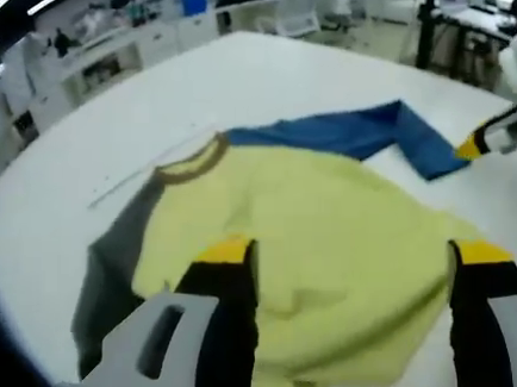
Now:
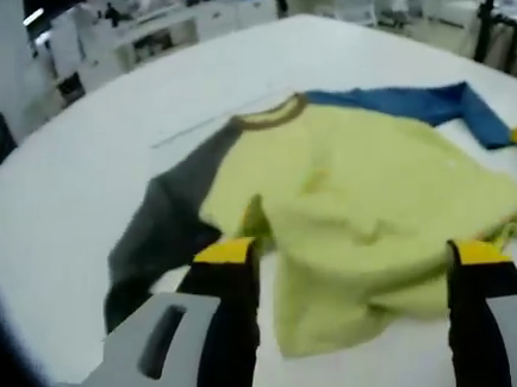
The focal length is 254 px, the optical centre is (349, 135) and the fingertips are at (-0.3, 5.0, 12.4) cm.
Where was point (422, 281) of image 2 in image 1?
[353, 352]
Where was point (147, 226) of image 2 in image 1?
[93, 298]
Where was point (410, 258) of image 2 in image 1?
[340, 326]
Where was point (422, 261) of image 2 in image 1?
[353, 328]
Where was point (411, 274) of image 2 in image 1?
[342, 344]
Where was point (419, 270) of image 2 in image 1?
[351, 339]
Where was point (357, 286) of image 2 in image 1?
[281, 365]
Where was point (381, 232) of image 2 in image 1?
[302, 304]
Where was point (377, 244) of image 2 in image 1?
[297, 318]
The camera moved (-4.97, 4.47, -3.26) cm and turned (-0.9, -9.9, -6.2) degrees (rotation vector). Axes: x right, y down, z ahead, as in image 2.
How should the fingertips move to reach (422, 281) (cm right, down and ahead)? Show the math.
Same point in image 1: (353, 352)
Lens distortion: too large to triangulate
Depth ≈ 17.4 cm
Right of the camera ≈ 5.8 cm
Down from the camera ≈ 11.8 cm
From the fingertips = (right, down, depth) - fingertips = (5.8, 11.8, 17.4) - (-0.3, 5.0, 12.4) = (6.1, 6.8, 5.0) cm
Between the fingers? no
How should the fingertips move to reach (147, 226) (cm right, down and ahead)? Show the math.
Same point in image 1: (93, 298)
Lens distortion: too large to triangulate
Depth ≈ 18.9 cm
Right of the camera ≈ -21.2 cm
Down from the camera ≈ 9.6 cm
From the fingertips = (right, down, depth) - fingertips = (-21.2, 9.6, 18.9) - (-0.3, 5.0, 12.4) = (-20.9, 4.6, 6.5) cm
Between the fingers? no
